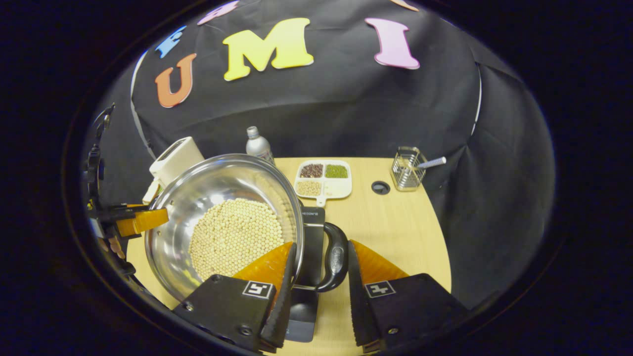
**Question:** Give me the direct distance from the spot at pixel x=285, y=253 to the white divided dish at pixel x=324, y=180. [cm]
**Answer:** Roughly 35.1 cm in a straight line.

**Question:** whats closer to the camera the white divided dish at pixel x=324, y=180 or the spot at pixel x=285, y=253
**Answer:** The closer one is the spot at pixel x=285, y=253.

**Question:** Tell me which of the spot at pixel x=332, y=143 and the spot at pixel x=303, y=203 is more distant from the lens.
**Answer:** The spot at pixel x=332, y=143 is the more distant one.

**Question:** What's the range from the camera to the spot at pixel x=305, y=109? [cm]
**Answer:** About 54.7 cm from the camera.

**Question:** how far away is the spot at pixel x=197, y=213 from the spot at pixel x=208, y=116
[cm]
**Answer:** About 59.1 cm apart.

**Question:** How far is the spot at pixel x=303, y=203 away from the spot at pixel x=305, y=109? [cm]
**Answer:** Straight line: 39.5 cm.

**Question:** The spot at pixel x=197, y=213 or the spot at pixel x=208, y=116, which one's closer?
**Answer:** The spot at pixel x=197, y=213 is closer to the camera.

